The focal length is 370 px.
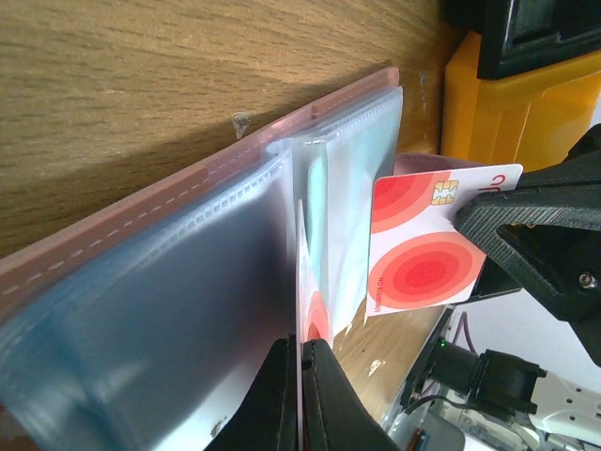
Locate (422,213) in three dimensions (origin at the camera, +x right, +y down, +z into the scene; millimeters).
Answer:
(48, -6, 143)

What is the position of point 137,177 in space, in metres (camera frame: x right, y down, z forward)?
(-0.029, -0.009, 0.067)

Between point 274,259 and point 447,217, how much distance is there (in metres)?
0.084

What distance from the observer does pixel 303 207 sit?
3.89 inches

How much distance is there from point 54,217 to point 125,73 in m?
0.025

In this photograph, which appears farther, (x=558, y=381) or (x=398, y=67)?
(x=558, y=381)

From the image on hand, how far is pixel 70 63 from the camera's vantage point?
0.171ft

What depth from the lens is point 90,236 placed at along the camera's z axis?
60 millimetres

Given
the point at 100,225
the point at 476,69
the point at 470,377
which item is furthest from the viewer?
the point at 470,377

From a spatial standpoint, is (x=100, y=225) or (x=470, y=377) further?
(x=470, y=377)

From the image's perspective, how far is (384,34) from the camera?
0.128 m

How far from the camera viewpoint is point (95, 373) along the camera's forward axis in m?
0.057

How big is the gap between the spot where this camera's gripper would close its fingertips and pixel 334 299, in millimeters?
44

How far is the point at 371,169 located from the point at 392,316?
0.184m

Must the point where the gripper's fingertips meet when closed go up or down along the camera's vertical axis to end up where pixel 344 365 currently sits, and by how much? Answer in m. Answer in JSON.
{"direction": "down", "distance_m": 0.046}

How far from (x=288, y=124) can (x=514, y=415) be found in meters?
0.531

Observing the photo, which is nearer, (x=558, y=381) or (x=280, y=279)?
(x=280, y=279)

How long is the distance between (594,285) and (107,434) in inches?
6.90

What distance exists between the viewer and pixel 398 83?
0.476 feet

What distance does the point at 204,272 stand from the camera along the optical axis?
0.072 m

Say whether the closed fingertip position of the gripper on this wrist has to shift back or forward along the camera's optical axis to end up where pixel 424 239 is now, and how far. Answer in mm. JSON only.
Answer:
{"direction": "forward", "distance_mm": 57}

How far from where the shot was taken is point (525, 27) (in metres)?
0.143

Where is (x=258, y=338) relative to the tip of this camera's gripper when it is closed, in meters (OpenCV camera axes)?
(-0.012, -0.005, 0.004)

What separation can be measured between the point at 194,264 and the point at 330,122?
2.24 inches

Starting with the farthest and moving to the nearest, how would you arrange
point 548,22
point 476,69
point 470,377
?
1. point 470,377
2. point 476,69
3. point 548,22

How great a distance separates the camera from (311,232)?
0.342 feet

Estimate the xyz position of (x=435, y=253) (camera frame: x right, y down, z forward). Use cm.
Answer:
(5.8, 1.0, 15.8)
